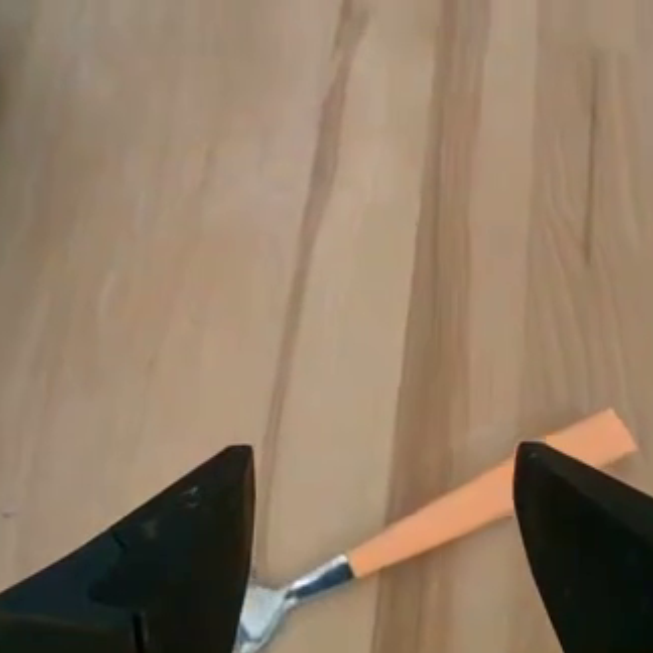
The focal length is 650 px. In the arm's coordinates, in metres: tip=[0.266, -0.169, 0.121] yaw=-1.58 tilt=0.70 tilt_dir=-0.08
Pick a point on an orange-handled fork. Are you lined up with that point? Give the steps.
Orange-handled fork: at (595, 440)
Where the gripper would land, going straight down: (331, 551)
Error right in the picture ~ 0.101 m
Error up in the picture ~ 0.040 m
Picture right, in the arm's axes = (cos(yaw), sin(yaw)) = (cos(-1.58), sin(-1.58)) = (-0.009, -1.000)
Picture up, in the arm's axes = (-sin(yaw), cos(yaw)) = (1.000, -0.009)
Move = error right * picture right + error up * picture up = 0.101 * (-0.009, -1.000) + 0.040 * (1.000, -0.009) = (0.039, -0.101) m
Target = tip + move = (0.266, -0.169) + (0.039, -0.101) = (0.305, -0.270) m
Distance to move = sqrt(0.039**2 + (-0.101)**2) = 0.108 m
Lined up (within 0.02 m)? 0.108 >= 0.02, so no
